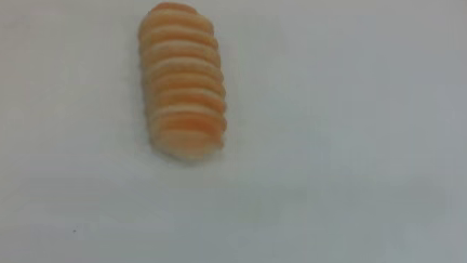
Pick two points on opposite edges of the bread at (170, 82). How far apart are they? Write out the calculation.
Actual size ~ 6.4 cm
Edges: (141, 85), (223, 77)
Size in the image = sqrt((223 - 141)**2 + (85 - 77)**2) = 82 px
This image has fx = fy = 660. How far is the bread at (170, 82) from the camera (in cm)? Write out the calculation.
Distance = focal length * actual size / size in the image = 660 * 6.4 / 82 = 51.5 cm
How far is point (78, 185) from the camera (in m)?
0.49
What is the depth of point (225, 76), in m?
0.56
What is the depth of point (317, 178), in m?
0.51
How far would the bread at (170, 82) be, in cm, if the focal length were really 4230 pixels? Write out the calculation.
Distance = focal length * actual size / size in the image = 4230 * 6.4 / 82 = 330.1 cm
